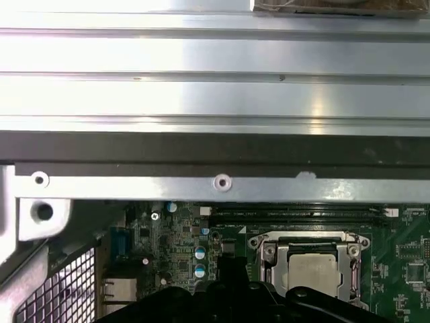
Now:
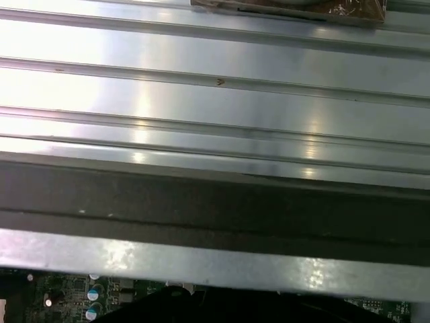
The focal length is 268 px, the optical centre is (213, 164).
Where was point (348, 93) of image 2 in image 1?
[395, 79]
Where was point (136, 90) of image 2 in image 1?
[209, 91]
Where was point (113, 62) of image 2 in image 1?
[187, 68]
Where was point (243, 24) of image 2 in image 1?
[300, 25]
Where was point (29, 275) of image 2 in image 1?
[144, 259]
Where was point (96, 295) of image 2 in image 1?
[202, 272]
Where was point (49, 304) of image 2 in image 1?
[163, 283]
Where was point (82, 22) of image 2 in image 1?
[157, 33]
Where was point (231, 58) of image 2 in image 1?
[291, 56]
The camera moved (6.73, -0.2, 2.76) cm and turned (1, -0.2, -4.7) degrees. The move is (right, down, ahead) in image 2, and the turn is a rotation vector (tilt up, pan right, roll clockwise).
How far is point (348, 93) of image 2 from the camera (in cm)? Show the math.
Match in image 1: (395, 79)
Lens distortion: small
Without the rotation = (395, 79) rotated by (-1, 0.2, 4.7) degrees = (402, 99)
Shift in x = 402 − 348 = 54 px
Pixels from centre = 402 − 213 = 189 px
Depth = (focal length × move right − pixels from centre × move ahead) ÷ shift = (268 × 6.73 − 189 × 2.76) ÷ 54 = (1803.64 − 521.64) ÷ 54 = 1282 ÷ 54 = 23.7 cm
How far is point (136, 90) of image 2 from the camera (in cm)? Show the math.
Match in image 1: (209, 91)
Lens distortion: small
Without the rotation = (209, 91) rotated by (-1, 0.2, 4.7) degrees = (216, 96)
Shift in x = 216 − 136 = 80 px
Pixels from centre = 216 − 213 = 3 px
Depth = (focal length × move right − pixels from centre × move ahead) ÷ shift = (268 × 6.73 − 3 × 2.76) ÷ 80 = (1803.64 − 8.28) ÷ 80 = 1795.36 ÷ 80 = 22.4 cm
